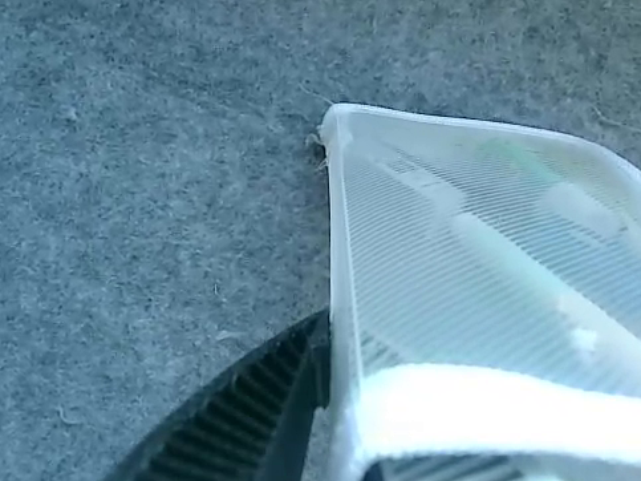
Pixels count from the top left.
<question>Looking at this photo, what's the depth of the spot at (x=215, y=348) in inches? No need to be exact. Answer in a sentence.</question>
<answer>The spot at (x=215, y=348) has a depth from the camera of 11 in.</answer>
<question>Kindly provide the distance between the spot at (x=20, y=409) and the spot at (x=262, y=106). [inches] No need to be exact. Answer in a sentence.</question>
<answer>As the crow flies, the spot at (x=20, y=409) to the spot at (x=262, y=106) is 7 in.</answer>
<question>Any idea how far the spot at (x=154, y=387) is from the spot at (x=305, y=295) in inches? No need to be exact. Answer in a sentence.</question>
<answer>As the crow flies, the spot at (x=154, y=387) to the spot at (x=305, y=295) is 3 in.</answer>
